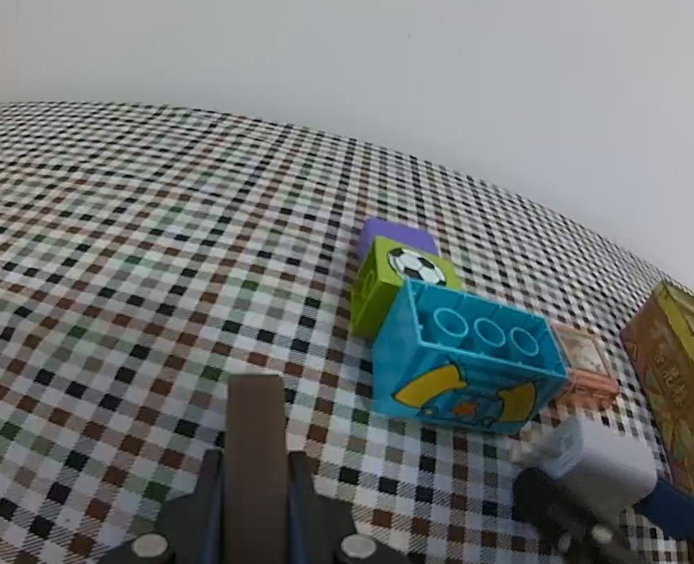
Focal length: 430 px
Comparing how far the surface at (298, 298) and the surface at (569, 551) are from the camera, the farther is the surface at (298, 298).
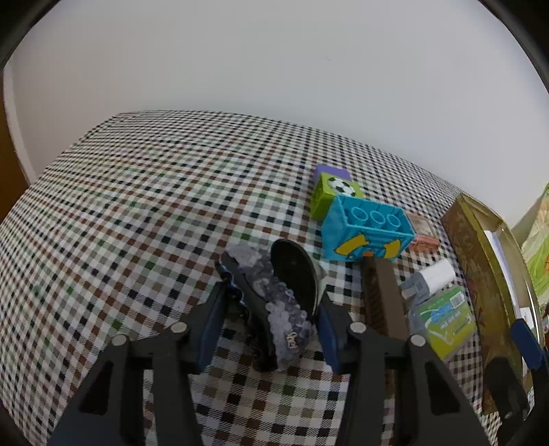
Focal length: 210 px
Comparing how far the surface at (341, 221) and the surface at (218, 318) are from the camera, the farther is the surface at (341, 221).
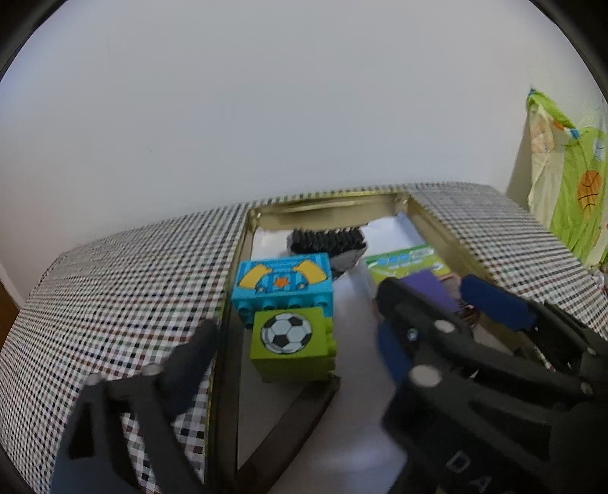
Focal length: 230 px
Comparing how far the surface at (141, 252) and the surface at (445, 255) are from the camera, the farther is the surface at (141, 252).
